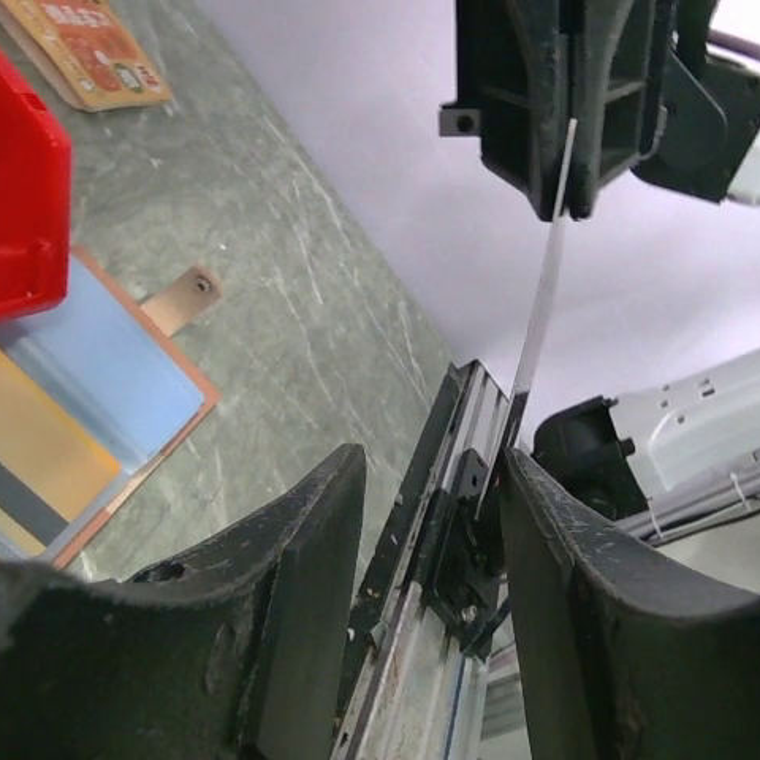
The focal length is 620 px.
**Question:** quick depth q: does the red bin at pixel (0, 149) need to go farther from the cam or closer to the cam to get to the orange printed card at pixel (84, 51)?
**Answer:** farther

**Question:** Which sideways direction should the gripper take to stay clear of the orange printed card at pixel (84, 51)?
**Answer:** right

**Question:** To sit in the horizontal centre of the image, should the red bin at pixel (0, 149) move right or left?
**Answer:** right

